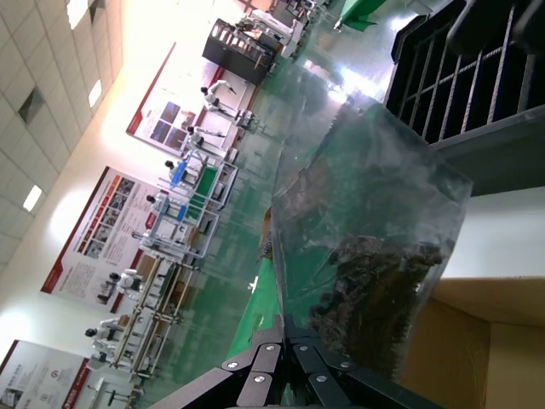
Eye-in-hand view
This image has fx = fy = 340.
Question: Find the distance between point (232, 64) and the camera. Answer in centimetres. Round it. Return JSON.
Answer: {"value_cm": 730}

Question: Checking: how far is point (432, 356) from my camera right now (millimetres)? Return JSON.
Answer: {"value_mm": 361}

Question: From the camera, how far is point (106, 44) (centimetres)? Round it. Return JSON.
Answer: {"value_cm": 620}

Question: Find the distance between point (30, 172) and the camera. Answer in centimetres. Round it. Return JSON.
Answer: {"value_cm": 548}

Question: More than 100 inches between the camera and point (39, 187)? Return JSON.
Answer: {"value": true}

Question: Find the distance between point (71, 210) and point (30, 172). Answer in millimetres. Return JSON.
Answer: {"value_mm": 1200}

